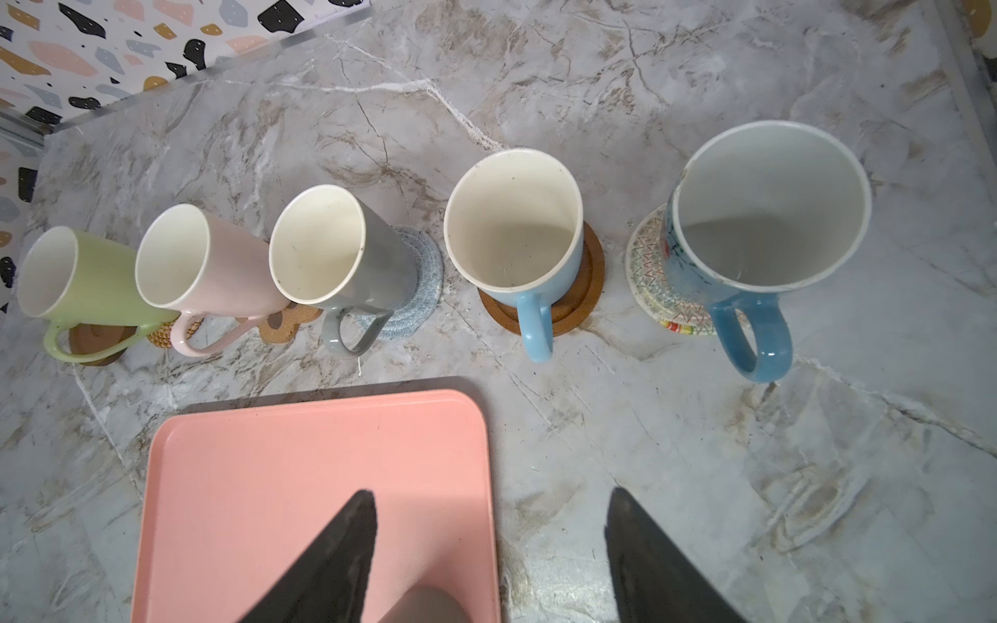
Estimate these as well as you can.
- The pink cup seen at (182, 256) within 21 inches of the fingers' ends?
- Yes
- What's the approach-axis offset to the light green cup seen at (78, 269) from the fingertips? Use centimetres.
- 23.7 centimetres
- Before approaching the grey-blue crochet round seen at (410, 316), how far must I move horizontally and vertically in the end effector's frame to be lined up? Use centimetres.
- 7.2 centimetres to the left, then 6.7 centimetres down
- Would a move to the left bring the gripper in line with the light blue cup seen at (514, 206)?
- No
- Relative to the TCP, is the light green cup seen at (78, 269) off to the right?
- No
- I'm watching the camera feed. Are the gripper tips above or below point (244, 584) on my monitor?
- Above
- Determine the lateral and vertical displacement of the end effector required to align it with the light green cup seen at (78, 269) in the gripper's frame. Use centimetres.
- 36.6 centimetres to the left, then 2.4 centimetres down
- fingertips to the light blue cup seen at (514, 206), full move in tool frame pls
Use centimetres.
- 2.0 centimetres to the right, then 3.6 centimetres up, then 19.5 centimetres forward
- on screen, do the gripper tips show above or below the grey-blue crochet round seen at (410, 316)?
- Below
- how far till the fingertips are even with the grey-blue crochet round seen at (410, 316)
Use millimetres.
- 229 millimetres
